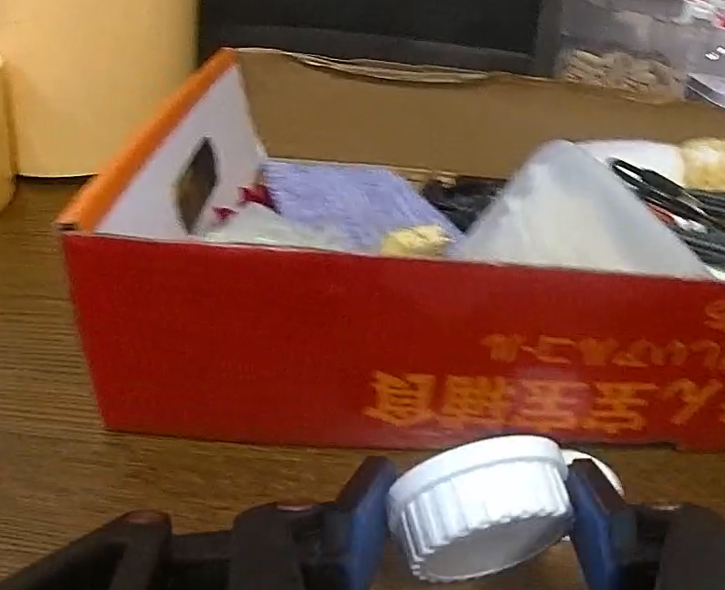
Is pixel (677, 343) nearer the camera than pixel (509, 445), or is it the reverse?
pixel (509, 445)
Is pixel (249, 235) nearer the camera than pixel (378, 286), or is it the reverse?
pixel (378, 286)
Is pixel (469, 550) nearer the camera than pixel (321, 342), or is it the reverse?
pixel (469, 550)
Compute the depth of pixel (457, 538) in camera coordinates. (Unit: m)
0.122
